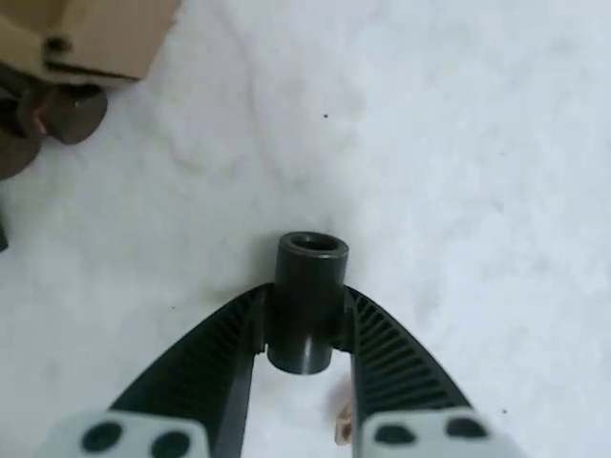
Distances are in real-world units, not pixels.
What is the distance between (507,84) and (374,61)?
0.109 ft

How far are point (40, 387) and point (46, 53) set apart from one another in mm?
105

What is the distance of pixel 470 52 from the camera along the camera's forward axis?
0.103 metres

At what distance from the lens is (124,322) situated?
120 millimetres

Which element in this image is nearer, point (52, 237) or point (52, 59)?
point (52, 59)

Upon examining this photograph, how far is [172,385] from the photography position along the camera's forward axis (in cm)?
8.5

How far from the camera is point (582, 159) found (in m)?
0.112

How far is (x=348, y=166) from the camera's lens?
110 mm

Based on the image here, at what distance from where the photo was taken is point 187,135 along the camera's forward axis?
0.105 m

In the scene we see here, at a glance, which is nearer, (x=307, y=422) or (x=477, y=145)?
(x=477, y=145)

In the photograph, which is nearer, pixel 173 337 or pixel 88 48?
pixel 88 48

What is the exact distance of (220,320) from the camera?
4.14 inches

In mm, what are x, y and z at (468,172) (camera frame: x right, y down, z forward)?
(40, -15, 112)

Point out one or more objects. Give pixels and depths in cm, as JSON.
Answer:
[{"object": "black sleeve", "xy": [312, 262], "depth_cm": 10.1}]

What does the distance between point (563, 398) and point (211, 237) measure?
0.393ft

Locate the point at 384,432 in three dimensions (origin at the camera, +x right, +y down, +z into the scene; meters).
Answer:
(0.012, 0.034, 0.072)

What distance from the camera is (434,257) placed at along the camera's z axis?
0.118 m

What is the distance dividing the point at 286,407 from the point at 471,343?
5.9cm
